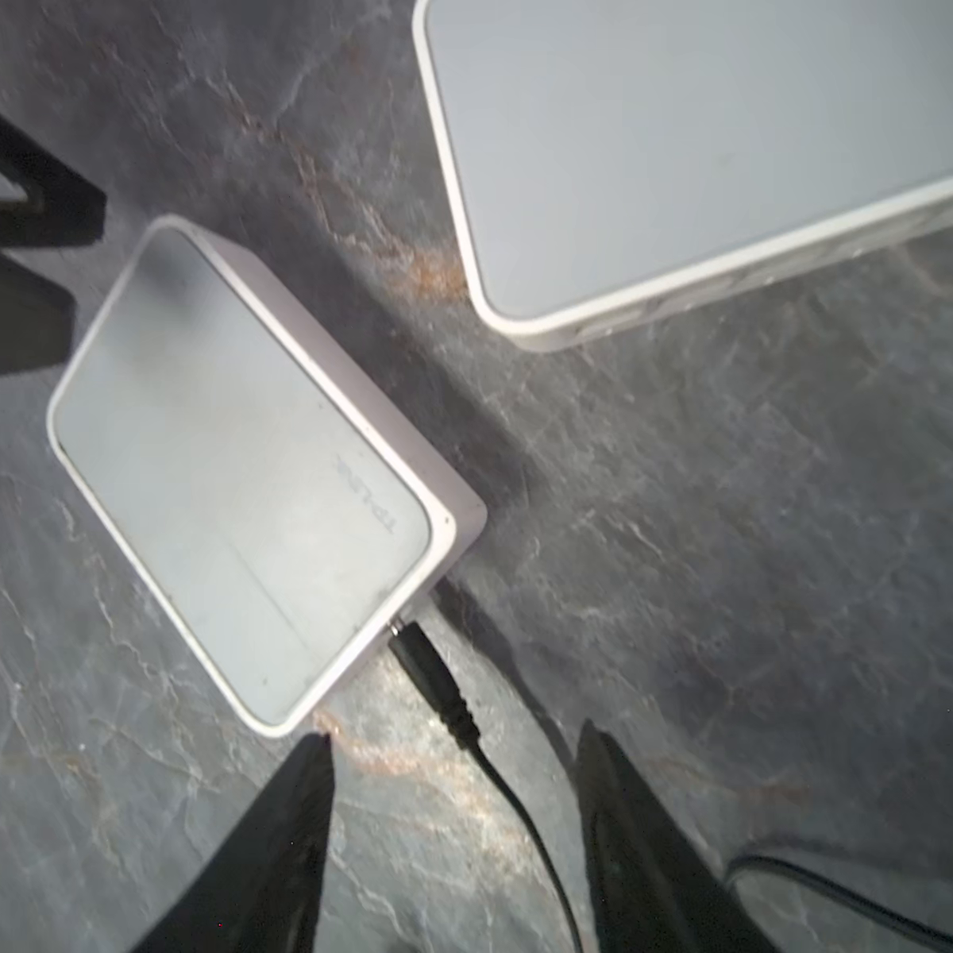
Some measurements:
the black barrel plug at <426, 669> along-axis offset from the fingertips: 0.02 m
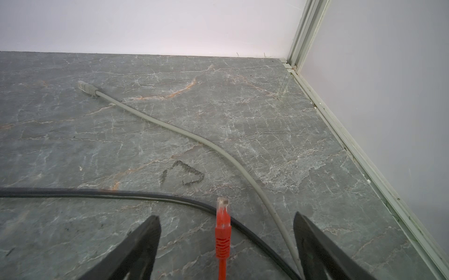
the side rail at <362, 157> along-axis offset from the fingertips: 0.13 m
